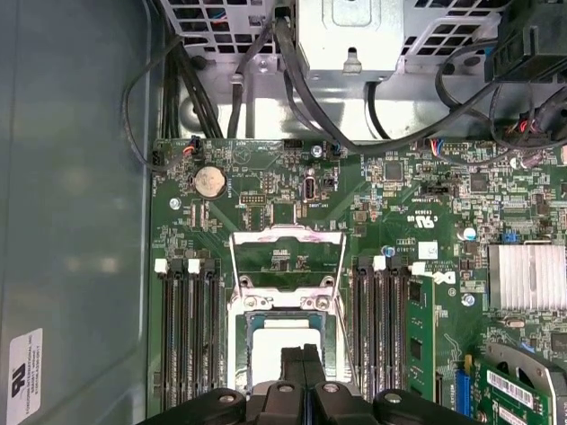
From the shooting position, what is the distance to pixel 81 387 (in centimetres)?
15.7

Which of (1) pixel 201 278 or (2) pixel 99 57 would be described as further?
(1) pixel 201 278

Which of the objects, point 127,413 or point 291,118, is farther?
point 291,118

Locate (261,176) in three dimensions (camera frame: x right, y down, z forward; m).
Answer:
(-0.014, -0.024, 0.240)

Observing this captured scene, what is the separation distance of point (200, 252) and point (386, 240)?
0.124 metres

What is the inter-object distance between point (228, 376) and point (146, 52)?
219 millimetres

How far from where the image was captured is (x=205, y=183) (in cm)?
23.3

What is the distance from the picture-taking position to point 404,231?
238 millimetres

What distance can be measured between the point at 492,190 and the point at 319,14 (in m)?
0.166

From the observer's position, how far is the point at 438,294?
236 mm

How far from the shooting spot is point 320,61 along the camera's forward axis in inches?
6.36

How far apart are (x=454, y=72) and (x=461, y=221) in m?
0.112

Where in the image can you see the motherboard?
(265, 177)

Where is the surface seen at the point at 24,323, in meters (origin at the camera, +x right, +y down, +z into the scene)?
(-0.091, 0.039, 0.122)

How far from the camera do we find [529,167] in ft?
0.795

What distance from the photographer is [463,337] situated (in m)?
0.234

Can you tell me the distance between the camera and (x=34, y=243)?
0.128 metres

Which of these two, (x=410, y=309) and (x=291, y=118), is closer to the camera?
(x=410, y=309)
